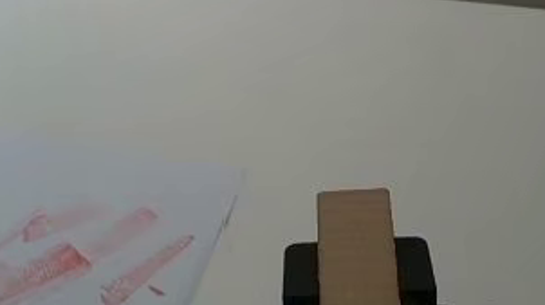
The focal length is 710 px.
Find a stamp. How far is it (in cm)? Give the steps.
Position in the image: (356, 269)
Opposite edges: (319, 300), (400, 296)
Span in the image = √((400 − 319)² + (300 − 296)²) = 81 px
Actual span ≈ 1.7 cm
Distance = focal length × actual span ÷ span in the image = 710 × 1.7 ÷ 81 = 14.9 cm
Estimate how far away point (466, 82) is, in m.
0.346
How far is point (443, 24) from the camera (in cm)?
37.7
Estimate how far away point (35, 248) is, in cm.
29.1
